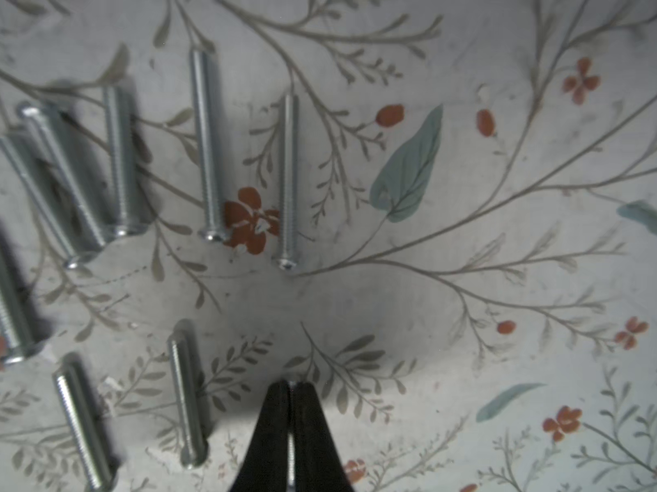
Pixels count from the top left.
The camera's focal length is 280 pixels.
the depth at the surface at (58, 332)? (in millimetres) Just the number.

72

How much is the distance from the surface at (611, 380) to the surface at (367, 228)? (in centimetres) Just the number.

14

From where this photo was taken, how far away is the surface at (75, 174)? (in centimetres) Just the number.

6

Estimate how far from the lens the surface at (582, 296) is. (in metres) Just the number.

0.12

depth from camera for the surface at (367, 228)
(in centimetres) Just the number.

9

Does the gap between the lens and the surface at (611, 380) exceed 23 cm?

no

